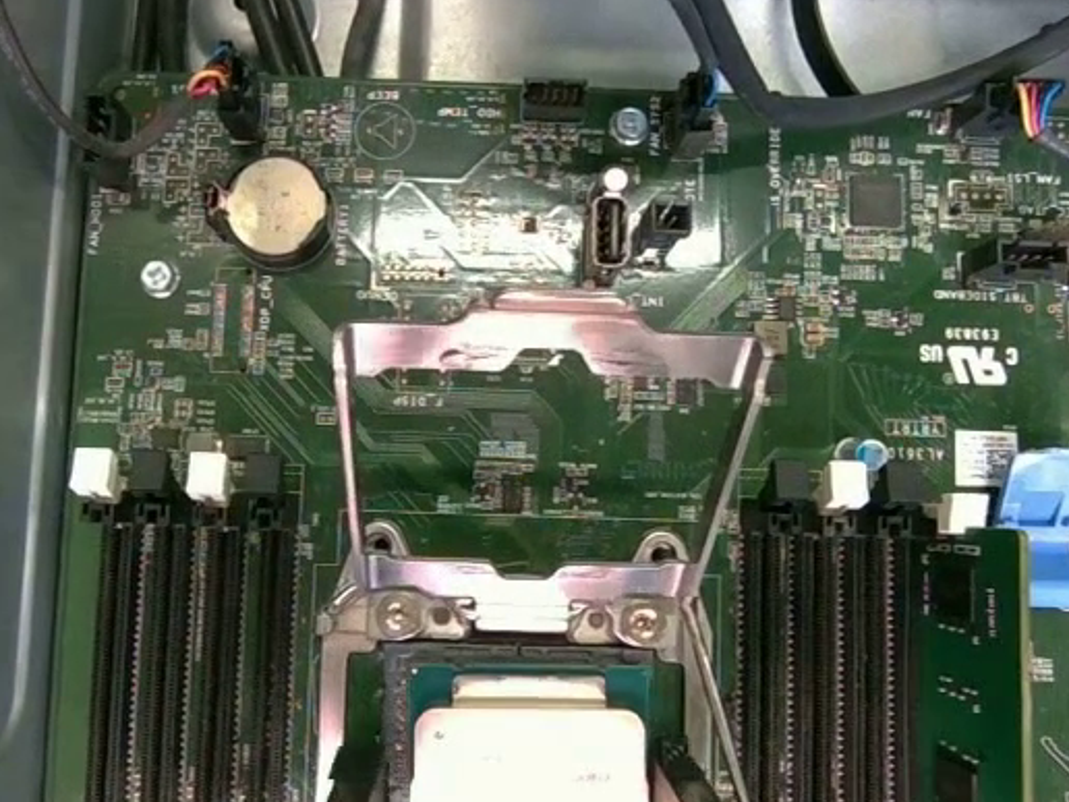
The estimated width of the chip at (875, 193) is 1.2 cm.
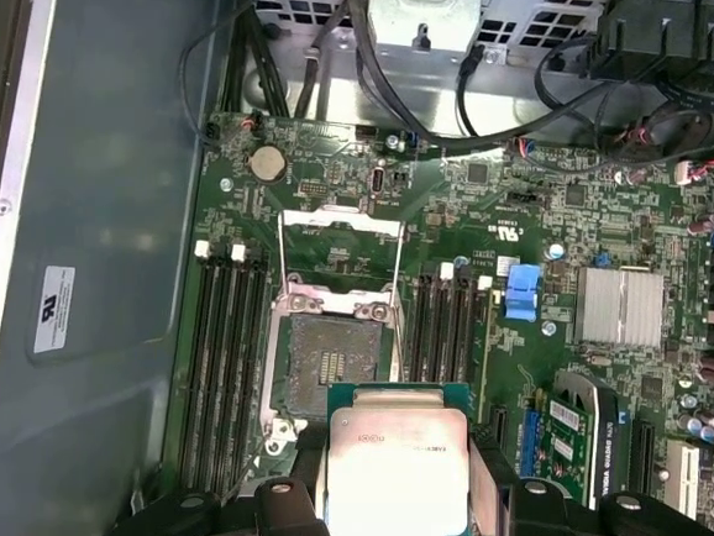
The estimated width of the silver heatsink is 4.6 cm.
